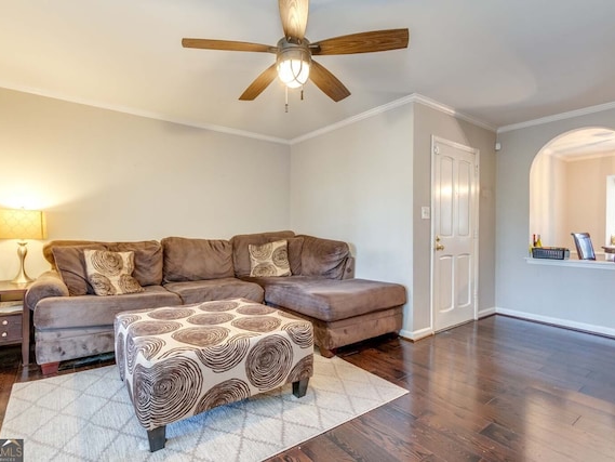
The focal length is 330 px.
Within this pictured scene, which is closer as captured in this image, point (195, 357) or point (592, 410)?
point (195, 357)

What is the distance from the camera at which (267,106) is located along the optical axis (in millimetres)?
3626

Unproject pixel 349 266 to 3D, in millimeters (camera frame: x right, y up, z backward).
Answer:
(489, -418, -3898)

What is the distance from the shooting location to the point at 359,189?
3.93m

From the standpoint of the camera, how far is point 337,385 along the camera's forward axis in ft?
7.71

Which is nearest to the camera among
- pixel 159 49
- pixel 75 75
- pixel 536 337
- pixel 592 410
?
pixel 592 410

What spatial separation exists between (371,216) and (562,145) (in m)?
3.64

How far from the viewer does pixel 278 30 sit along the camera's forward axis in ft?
7.33

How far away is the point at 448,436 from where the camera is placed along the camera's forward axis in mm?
1794

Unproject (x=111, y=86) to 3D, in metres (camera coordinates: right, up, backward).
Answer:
(-1.86, 1.37, -3.11)

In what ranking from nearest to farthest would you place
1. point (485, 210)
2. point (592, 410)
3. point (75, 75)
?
1. point (592, 410)
2. point (75, 75)
3. point (485, 210)

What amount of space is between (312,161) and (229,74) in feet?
6.56

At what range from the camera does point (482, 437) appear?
1.79 metres

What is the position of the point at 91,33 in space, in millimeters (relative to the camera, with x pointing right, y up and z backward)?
(-1497, 1368, -2264)

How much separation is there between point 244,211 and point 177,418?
3.25m

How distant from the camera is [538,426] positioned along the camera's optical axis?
74.8 inches

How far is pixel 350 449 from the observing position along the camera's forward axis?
5.50 feet

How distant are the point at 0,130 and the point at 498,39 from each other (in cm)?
429

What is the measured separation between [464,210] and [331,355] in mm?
2373

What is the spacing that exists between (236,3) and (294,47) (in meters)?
0.48

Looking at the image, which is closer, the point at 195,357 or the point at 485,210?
the point at 195,357

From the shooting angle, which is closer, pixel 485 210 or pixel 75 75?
pixel 75 75

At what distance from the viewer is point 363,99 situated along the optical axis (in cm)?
339
